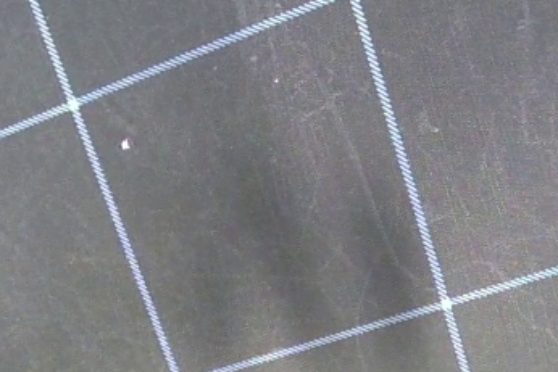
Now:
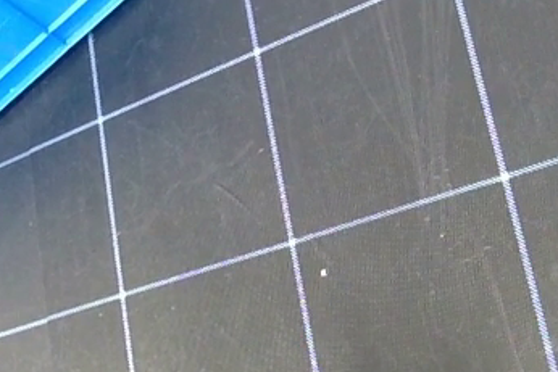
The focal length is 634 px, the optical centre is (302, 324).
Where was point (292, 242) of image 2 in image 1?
[74, 104]
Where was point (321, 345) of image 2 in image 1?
[140, 242]
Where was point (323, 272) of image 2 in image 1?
[124, 144]
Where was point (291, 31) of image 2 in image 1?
out of view
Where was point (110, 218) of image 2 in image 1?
out of view
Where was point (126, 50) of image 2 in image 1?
out of view
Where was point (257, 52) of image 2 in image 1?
out of view
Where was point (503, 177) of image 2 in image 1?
out of view
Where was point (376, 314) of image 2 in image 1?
[205, 196]
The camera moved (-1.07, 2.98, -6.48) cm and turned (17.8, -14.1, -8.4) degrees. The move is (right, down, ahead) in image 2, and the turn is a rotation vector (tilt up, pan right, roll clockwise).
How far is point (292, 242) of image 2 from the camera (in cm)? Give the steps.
In image 1: (74, 104)
Lens distortion: small
Corrected for the turn = (74, 104) rotated by (-17.8, 14.1, 8.4) degrees = (264, 298)
Parallax in y = 298 - 242 = 56 px
Pixels from centre = 298 - 324 = -26 px
Depth = (focal length * move down - pixels from centre * move ahead) / parallax = (634 * 2.98 - (-26) * (-6.48)) / 56 = (1889.32 - 168.48) / 56 = 1720.84 / 56 = 30.7 cm
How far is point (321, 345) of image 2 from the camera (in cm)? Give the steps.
In image 1: (140, 242)
Lens distortion: small
Corrected for the turn = (140, 242) rotated by (-17.8, 14.1, 8.4) degrees = (299, 429)
Parallax in y = 429 - 345 = 84 px
Pixels from centre = 429 - 324 = 105 px
Depth = (focal length * move down - pixels from centre * move ahead) / parallax = (634 * 2.98 - 105 * (-6.48)) / 84 = (1889.32 - (-680.4)) / 84 = 2569.72 / 84 = 30.6 cm
